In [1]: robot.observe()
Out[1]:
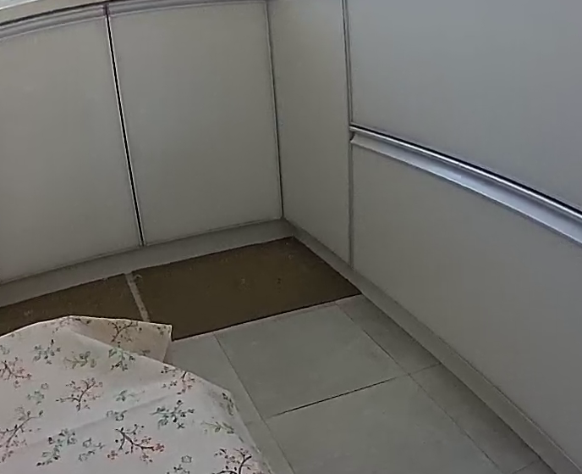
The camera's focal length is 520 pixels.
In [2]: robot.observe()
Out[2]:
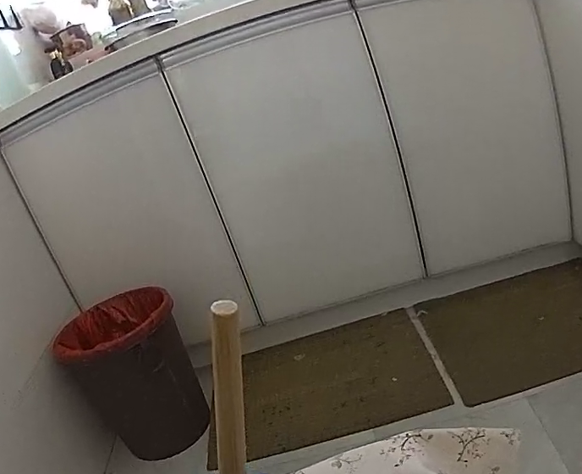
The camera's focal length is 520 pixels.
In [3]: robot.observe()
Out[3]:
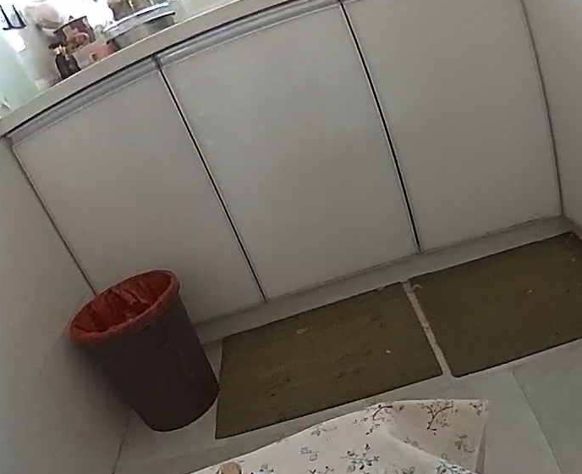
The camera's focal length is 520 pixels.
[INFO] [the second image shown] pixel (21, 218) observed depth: 104.0 cm
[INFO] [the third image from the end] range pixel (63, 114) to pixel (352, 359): 88.0 cm
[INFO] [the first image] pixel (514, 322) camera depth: 72.0 cm
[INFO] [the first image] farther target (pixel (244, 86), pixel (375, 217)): Pixel (244, 86)
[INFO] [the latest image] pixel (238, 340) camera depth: 134.4 cm
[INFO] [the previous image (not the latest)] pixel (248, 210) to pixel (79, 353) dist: 46.0 cm
